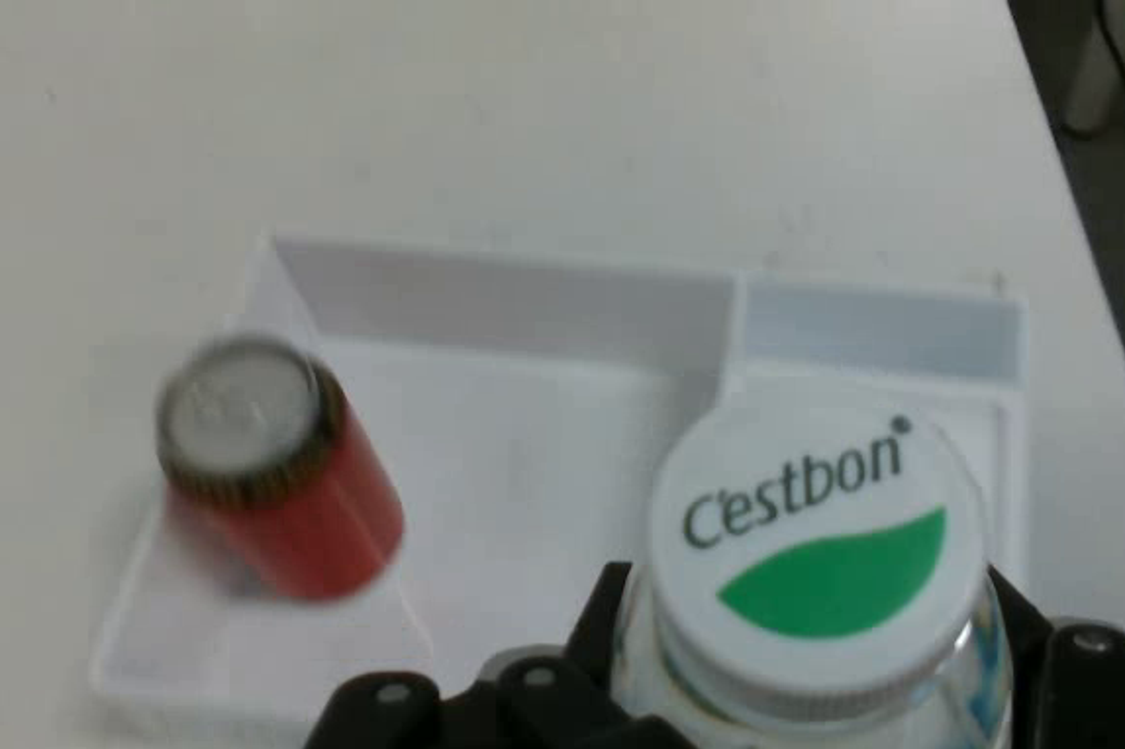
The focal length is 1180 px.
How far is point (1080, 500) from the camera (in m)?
0.46
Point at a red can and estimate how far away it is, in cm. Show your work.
Pixel: (265, 449)
Opposite edges: (219, 532), (348, 403)
Apparent span = √((348 − 219)² + (532 − 403)²) = 182 px
Actual span ≈ 6.0 cm
Depth = focal length × actual span / apparent span = 1180 × 6.0 / 182 = 38.9 cm
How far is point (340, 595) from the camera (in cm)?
45.2
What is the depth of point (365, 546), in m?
0.44
